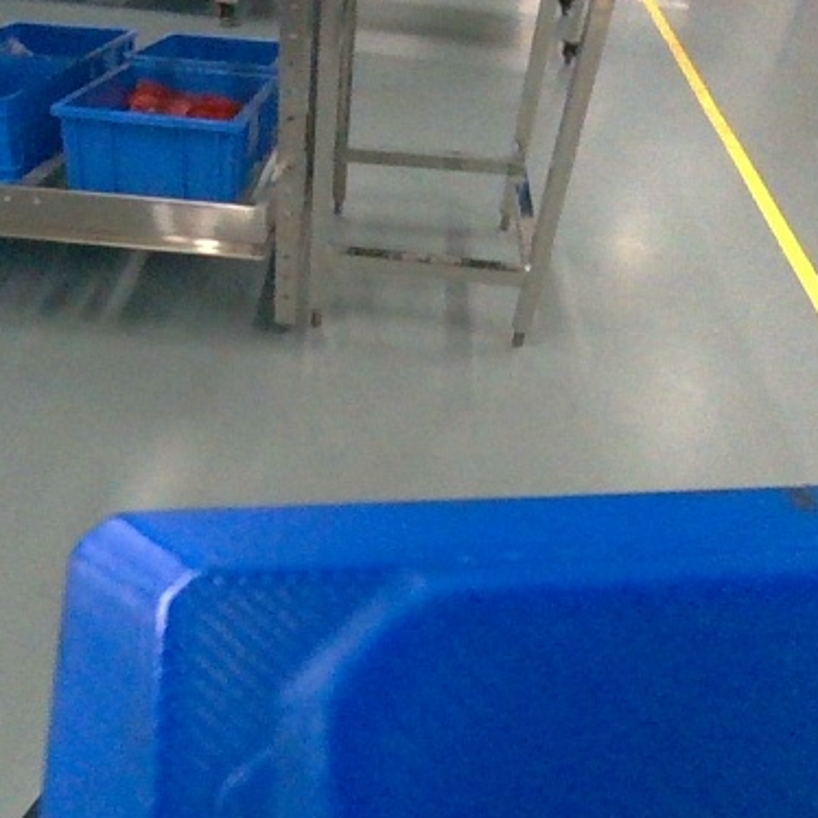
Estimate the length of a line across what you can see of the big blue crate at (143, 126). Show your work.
True size ≈ 38.0 cm
Edges: (61, 119), (261, 138)
Apparent size = sqrt((261 - 61)^2 + (138 - 119)^2) = 201 px
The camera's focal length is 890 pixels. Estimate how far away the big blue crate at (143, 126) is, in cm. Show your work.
Depth = focal length * true size / apparent size = 890 * 38.0 / 201 = 168.3 cm
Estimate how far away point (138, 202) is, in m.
1.686
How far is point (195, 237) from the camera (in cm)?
172.2
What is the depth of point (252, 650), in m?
0.069
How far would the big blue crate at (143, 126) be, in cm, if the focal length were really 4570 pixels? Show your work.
Depth = focal length * true size / apparent size = 4570 * 38.0 / 201 = 864.0 cm
